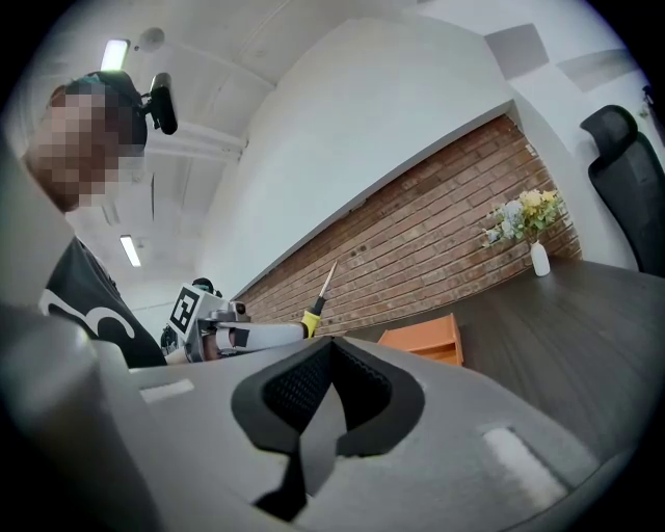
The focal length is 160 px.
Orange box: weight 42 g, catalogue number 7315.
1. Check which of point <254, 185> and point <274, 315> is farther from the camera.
Point <274, 315>
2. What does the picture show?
A wide-angle view past black gripper jaws shows a person wearing head-mounted gear, a tool with a yellow handle, an orange box on a dark table, flowers in a vase and a brick wall.
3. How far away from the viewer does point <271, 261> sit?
46.2 in
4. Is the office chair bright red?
No, it's black.
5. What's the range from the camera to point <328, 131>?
29.4 in
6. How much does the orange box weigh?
42 g
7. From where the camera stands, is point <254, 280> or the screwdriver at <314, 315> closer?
The screwdriver at <314, 315>
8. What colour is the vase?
The vase is white.
